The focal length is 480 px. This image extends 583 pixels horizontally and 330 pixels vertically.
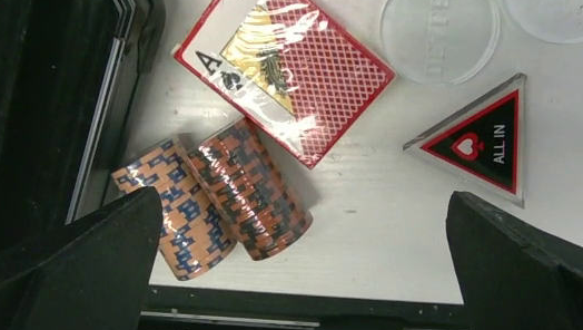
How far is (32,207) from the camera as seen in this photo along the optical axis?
29.3 cm

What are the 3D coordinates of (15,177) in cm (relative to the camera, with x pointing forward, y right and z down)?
(28.3, -15.8, 0.7)

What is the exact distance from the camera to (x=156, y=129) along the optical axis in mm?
277

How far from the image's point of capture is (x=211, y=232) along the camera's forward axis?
258 millimetres

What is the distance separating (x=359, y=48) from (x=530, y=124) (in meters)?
0.098

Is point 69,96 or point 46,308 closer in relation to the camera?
point 46,308

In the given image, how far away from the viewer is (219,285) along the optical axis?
1.001ft

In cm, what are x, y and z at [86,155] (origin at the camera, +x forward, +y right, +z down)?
(23.2, -9.7, -0.5)

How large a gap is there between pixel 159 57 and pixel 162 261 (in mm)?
126

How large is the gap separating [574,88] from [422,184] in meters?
0.091

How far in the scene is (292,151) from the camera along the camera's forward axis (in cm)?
24.8

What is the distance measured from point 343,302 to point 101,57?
194 millimetres

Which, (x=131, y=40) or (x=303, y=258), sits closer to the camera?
(x=131, y=40)

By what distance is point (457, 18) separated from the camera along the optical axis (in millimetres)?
230

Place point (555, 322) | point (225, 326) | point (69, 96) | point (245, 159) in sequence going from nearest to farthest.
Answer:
point (555, 322) → point (245, 159) → point (69, 96) → point (225, 326)

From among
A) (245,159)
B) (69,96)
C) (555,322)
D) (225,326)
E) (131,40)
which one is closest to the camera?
(555,322)

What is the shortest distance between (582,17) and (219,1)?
0.175 meters

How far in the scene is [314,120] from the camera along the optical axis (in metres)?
0.240

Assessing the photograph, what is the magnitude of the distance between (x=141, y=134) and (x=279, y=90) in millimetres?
92

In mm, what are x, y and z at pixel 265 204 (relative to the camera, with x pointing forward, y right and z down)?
(242, -13, 19)

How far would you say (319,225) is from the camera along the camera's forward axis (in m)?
0.281

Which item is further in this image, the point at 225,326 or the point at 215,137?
the point at 225,326

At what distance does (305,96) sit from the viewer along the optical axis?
23.6 centimetres
